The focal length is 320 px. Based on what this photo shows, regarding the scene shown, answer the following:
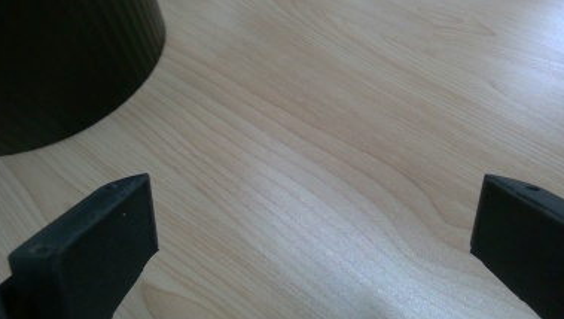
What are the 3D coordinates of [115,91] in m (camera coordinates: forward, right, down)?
(0.221, -0.113, -0.046)

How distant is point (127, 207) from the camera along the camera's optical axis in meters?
0.073

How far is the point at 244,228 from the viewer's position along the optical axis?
17.6 cm

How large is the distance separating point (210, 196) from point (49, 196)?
3.94 inches

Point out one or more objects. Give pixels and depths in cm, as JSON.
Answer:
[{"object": "bin", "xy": [51, 54], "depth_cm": 17.8}]

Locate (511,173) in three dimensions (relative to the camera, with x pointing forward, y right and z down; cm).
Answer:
(18.1, 13.0, 0.8)

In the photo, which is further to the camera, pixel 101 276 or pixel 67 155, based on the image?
pixel 67 155

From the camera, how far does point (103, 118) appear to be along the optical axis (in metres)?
0.225

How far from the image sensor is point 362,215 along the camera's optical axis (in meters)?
0.175

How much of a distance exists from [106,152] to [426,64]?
0.744ft

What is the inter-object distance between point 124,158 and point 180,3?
0.165m

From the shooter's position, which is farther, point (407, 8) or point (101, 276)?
point (407, 8)

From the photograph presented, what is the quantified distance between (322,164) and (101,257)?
0.144 meters

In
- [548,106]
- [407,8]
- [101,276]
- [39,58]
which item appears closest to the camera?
[101,276]

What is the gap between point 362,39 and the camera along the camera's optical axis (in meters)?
0.249

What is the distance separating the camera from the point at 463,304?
0.149 m

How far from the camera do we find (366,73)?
23.0 cm

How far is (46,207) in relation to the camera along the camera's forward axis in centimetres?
19.1
